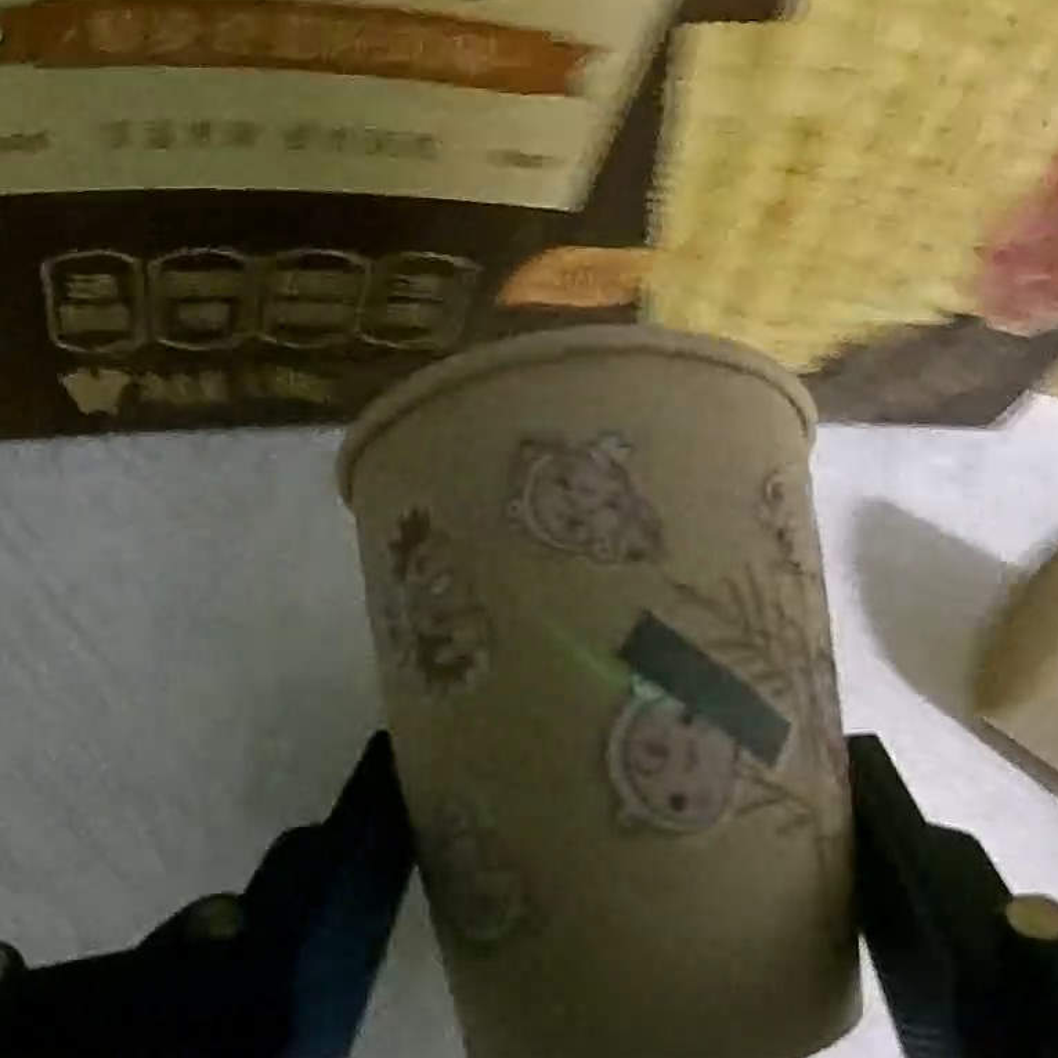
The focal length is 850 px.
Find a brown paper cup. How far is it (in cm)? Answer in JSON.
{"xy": [618, 694], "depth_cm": 8.7}
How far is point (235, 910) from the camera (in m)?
0.075
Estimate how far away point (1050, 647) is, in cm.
18.4
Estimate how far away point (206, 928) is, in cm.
7.2
